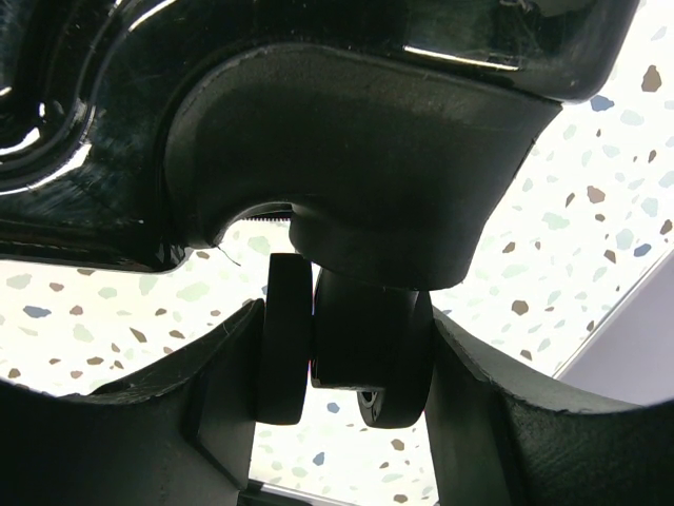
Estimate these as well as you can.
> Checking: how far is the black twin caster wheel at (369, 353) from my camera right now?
Somewhere near 111 mm.
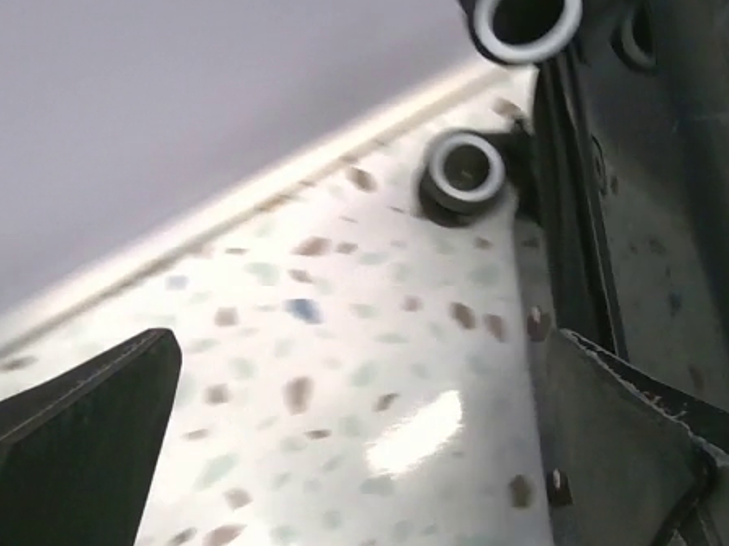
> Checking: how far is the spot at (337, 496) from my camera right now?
Somewhere near 372 mm.
